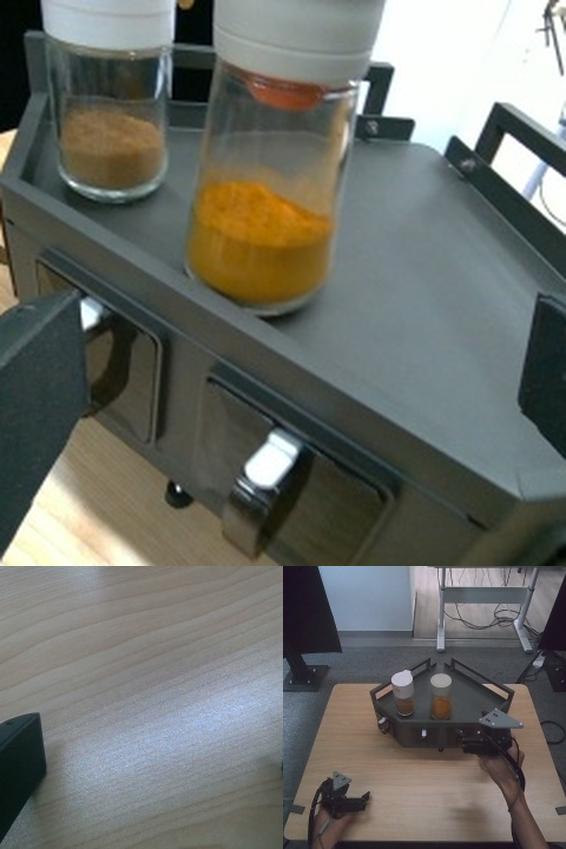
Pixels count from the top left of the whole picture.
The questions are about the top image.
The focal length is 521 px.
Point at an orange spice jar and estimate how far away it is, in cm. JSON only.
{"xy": [278, 153], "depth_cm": 18.3}
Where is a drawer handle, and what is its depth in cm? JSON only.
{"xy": [259, 476], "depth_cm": 18.4}
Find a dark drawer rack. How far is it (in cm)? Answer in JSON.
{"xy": [469, 333], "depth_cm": 24.1}
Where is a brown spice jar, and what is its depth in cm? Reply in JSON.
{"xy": [111, 108], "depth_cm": 24.5}
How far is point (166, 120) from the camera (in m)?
0.274
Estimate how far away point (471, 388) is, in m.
0.214
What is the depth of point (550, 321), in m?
0.091
